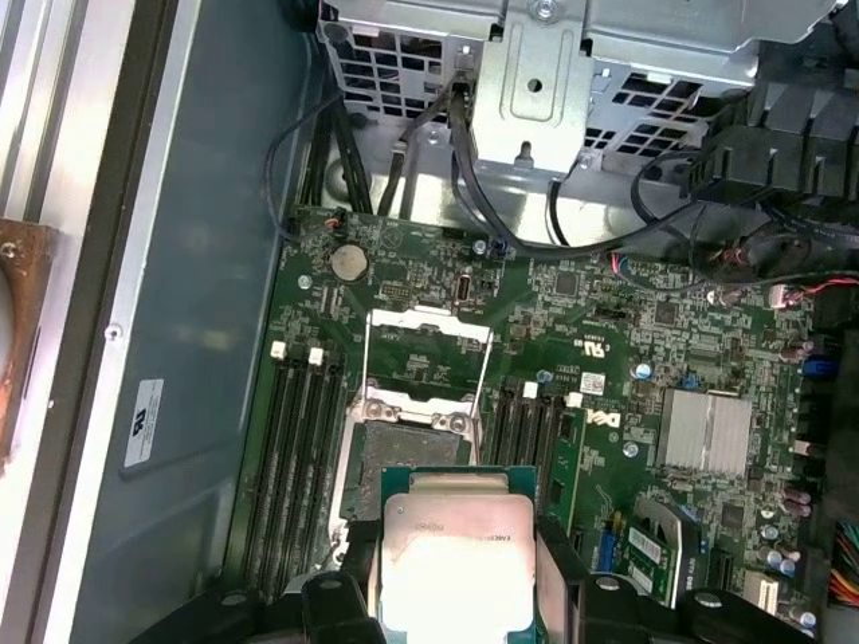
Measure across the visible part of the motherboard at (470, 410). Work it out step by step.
Physical size ≈ 30.4 cm
Edge pixels: (251, 401), (795, 425)
Size in the image = √((795 − 251)² + (425 − 401)²) = 545 px
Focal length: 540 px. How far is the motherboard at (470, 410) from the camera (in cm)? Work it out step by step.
Depth = focal length × physical size / size in the image = 540 × 30.4 / 545 = 30.1 cm
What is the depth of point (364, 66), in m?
0.266
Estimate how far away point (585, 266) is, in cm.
30.3
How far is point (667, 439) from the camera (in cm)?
28.4
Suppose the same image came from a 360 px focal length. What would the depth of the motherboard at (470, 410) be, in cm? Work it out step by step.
Depth = focal length × physical size / size in the image = 360 × 30.4 / 545 = 20.1 cm
